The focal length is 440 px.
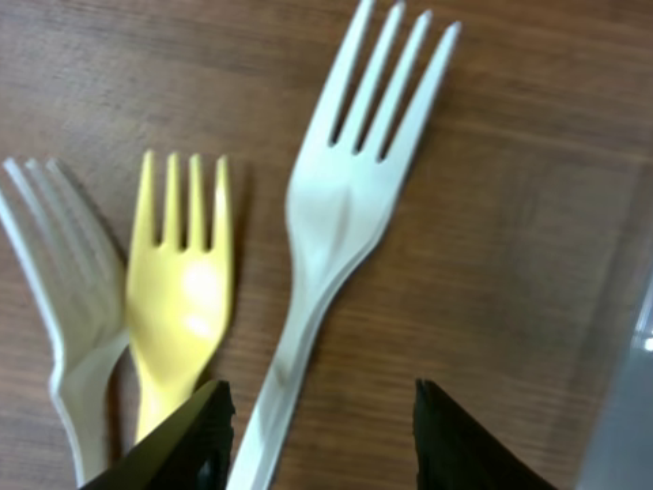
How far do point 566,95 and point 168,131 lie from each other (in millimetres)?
103

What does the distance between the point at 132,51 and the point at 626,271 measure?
0.469 feet

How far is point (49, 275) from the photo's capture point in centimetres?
10.7

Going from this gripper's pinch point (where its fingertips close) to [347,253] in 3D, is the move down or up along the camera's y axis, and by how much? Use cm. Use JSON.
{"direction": "up", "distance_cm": 3.2}

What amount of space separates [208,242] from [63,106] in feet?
0.161

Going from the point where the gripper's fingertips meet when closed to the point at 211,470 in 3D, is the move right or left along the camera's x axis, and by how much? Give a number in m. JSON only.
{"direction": "left", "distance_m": 0.020}

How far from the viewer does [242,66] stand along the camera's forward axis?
110 millimetres

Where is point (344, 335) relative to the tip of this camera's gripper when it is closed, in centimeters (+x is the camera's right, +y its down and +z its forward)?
(0.6, -0.9, 2.6)

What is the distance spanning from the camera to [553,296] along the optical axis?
0.122 metres

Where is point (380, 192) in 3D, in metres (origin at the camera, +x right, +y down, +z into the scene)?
(0.013, -0.013, 0.111)

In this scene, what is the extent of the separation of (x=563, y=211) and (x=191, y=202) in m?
0.098

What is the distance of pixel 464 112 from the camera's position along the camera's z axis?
0.374 ft

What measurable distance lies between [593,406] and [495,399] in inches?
1.16

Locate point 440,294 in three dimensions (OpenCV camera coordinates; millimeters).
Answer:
(31, 14, 121)

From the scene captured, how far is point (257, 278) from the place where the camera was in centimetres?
11.7

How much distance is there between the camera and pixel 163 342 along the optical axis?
0.113m

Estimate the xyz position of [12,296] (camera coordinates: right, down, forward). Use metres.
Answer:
(-0.082, 0.013, 0.115)

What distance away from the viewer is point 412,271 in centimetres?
11.9

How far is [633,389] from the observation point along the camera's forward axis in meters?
0.127

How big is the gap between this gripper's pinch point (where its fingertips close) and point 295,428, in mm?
34

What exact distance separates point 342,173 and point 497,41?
52 mm

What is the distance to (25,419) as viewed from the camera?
12.0cm
